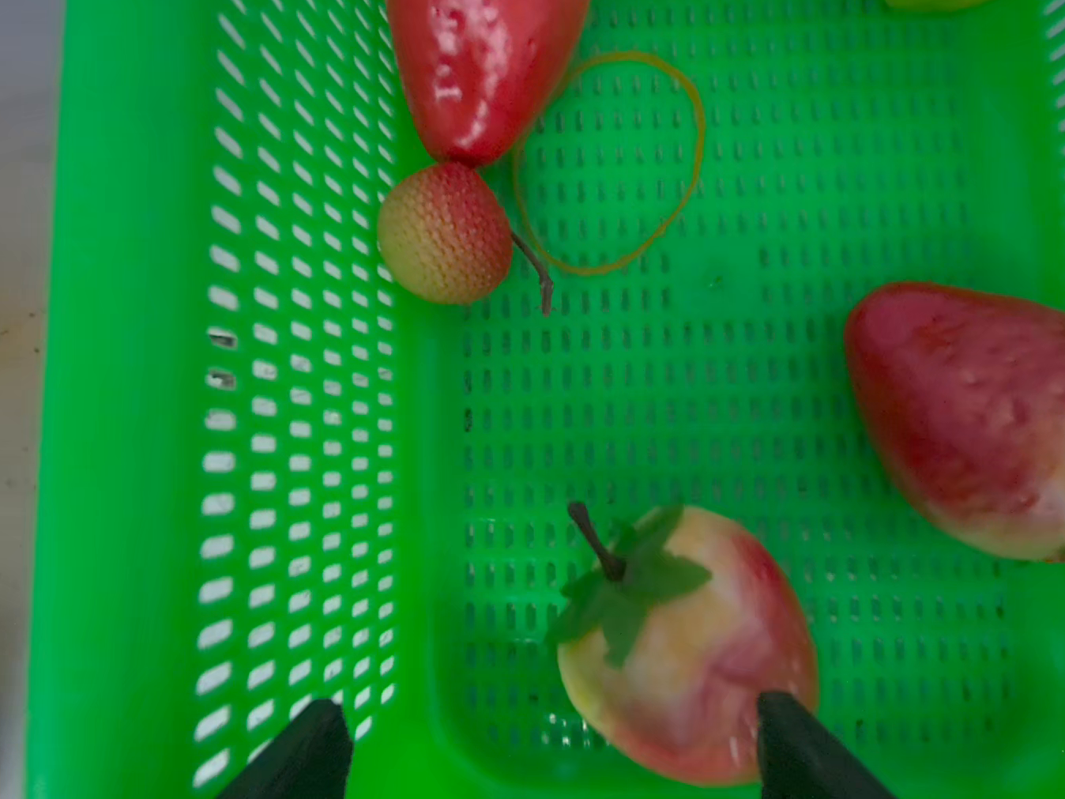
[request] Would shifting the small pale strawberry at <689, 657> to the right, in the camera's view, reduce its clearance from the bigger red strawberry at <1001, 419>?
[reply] yes
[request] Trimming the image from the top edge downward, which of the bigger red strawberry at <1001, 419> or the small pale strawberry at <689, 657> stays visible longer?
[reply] the small pale strawberry
